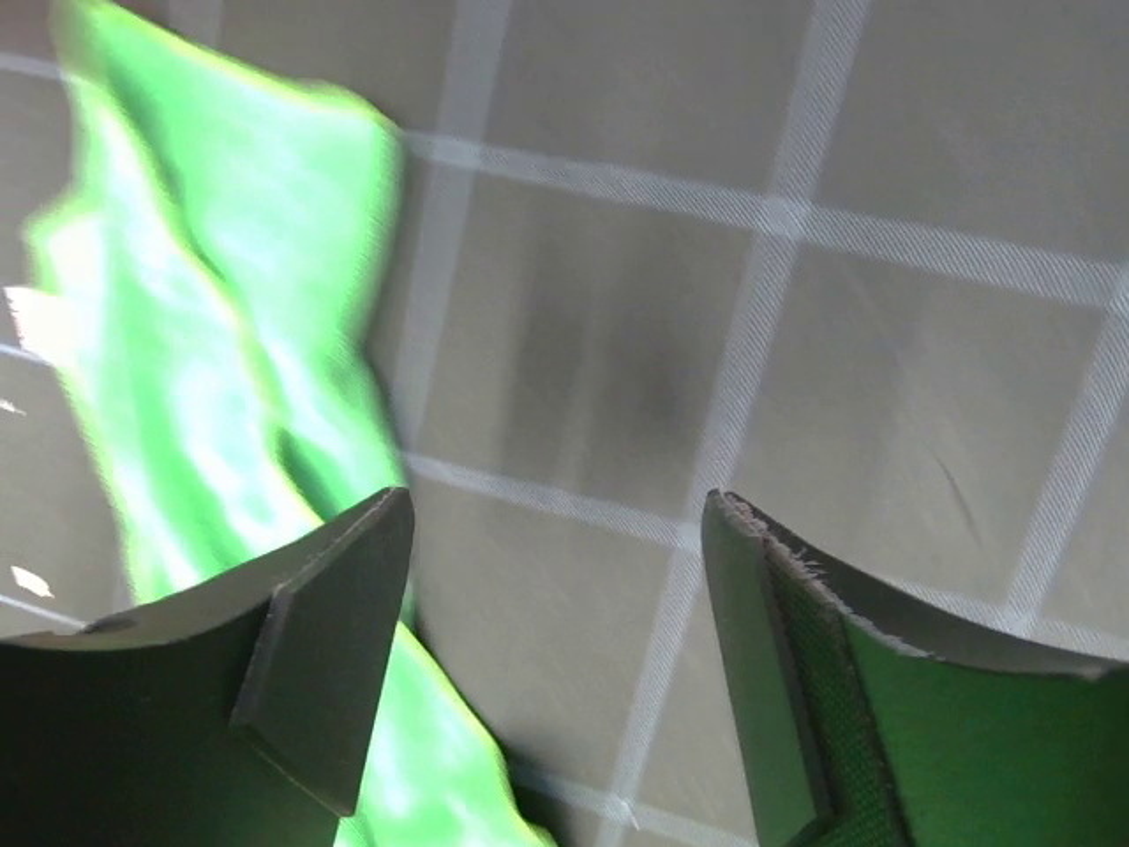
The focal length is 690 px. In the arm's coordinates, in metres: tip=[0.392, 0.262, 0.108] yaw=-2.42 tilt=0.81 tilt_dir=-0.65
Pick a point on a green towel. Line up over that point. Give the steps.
Green towel: at (209, 251)
Where the gripper would land: (611, 453)
Error right in the picture ≈ -0.146 m
Error up in the picture ≈ 0.070 m
Picture right, in the arm's axes = (cos(yaw), sin(yaw)) = (cos(-2.42), sin(-2.42)) = (-0.751, -0.661)
Picture up, in the arm's axes = (-sin(yaw), cos(yaw)) = (0.661, -0.751)
Move = error right * picture right + error up * picture up = -0.146 * (-0.751, -0.661) + 0.070 * (0.661, -0.751) = (0.156, 0.044) m
Goal = tip + move = (0.392, 0.262) + (0.156, 0.044) = (0.548, 0.306) m
Length of the move = sqrt(0.156^2 + 0.044^2) = 0.162 m
Lined up before moving (within 0.02 m)? 0.162 >= 0.02, so no
